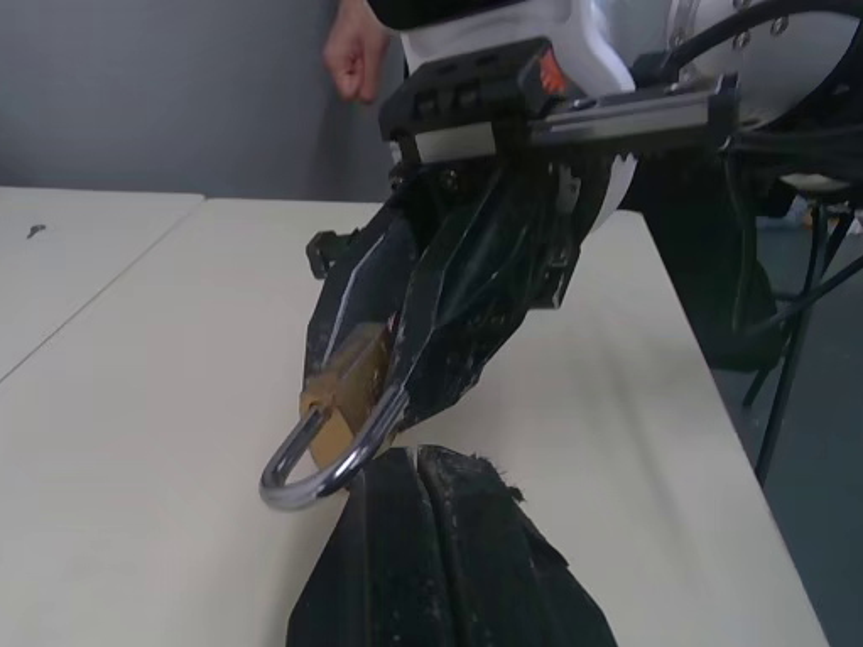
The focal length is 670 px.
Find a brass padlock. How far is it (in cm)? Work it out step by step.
Position in the image: (347, 389)
Opposite edges: (316, 375), (373, 409)
Apparent size = √((373 - 316)² + (409 - 375)²) = 66 px
Physical size ≈ 1.1 cm
Depth = focal length × physical size / apparent size = 670 × 1.1 / 66 = 11.2 cm
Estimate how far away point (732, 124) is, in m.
0.126
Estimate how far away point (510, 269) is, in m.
0.140
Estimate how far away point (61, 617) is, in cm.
24.2
